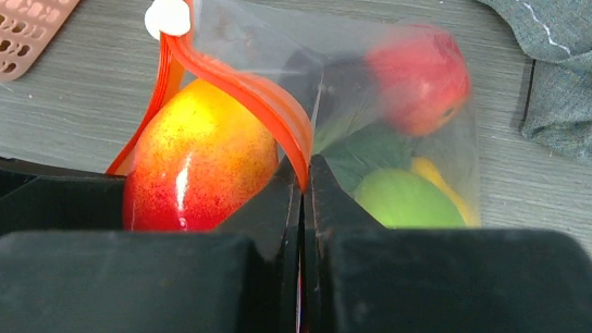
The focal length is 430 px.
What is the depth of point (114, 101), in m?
0.413
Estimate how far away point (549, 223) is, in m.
0.324
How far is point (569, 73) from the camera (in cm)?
30.9
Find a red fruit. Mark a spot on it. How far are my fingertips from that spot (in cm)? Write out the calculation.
Where the fingertips would meet: pixel (303, 162), depth ≈ 14.9 cm
Red fruit: pixel (420, 71), depth ≈ 35.5 cm
Ahead = object depth − fingertip depth = 35.5 − 14.9 = 20.6 cm
Right of the fingertips ≈ 9.4 cm
Down from the fingertips ≈ -5.1 cm
Total distance = √(ahead² + right² + down²) = √(20.6² + 9.4² + (-5.1)²) = 23.2 cm
